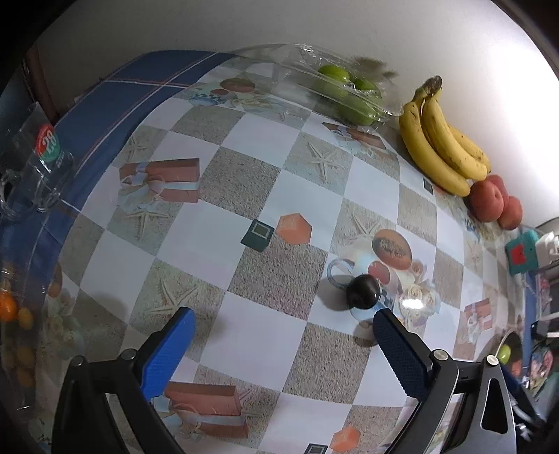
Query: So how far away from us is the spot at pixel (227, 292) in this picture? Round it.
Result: Estimated at 0.16 m.
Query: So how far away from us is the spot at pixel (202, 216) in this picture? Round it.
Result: Estimated at 0.17 m.
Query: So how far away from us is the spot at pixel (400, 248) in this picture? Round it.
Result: Estimated at 0.20 m.
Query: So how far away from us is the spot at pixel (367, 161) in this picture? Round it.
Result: Estimated at 0.23 m.
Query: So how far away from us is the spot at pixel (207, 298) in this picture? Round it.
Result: Estimated at 0.15 m.
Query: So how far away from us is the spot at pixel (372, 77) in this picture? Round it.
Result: Estimated at 0.25 m.
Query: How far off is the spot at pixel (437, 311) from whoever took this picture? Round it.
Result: 0.19 m or so.
